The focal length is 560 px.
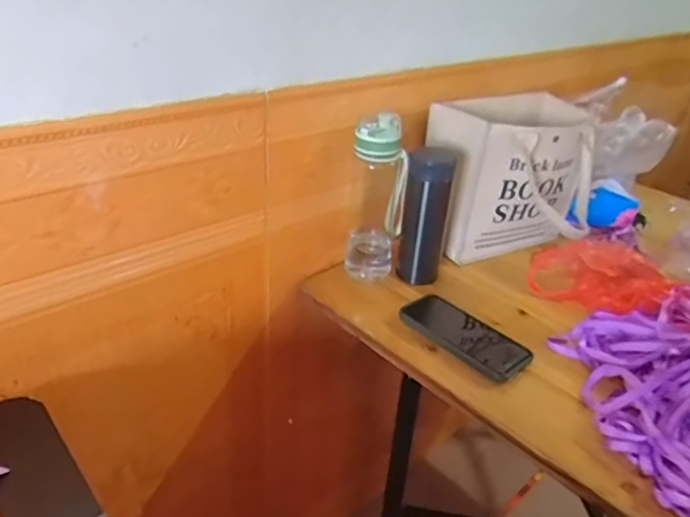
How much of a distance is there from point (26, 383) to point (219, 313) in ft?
0.76

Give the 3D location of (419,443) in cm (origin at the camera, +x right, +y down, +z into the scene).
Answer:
(19.6, 49.0, 147.2)

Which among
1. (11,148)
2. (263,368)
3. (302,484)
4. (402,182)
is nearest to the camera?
(11,148)

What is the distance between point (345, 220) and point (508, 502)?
95.0 centimetres

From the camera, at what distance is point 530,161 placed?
0.81 meters

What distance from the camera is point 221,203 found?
26.82 inches

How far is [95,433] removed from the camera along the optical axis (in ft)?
2.26

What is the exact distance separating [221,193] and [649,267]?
61.9cm

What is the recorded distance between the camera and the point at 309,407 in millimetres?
1009

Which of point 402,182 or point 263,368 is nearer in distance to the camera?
point 402,182

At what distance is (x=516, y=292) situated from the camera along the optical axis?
32.09 inches

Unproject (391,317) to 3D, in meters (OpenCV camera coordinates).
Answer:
(0.063, 0.079, 0.744)

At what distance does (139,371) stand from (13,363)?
14.5cm

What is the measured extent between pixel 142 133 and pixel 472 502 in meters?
1.26

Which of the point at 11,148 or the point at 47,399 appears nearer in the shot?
the point at 11,148

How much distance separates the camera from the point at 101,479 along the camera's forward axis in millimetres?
738

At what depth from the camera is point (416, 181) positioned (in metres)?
0.76

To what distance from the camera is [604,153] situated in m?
0.94

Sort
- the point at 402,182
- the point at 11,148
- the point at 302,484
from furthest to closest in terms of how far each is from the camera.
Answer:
the point at 302,484 > the point at 402,182 > the point at 11,148

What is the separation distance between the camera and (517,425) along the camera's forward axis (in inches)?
23.22

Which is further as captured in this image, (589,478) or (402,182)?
(402,182)

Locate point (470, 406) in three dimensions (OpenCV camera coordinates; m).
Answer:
(0.139, 0.165, 0.618)

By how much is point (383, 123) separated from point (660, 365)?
1.447 feet
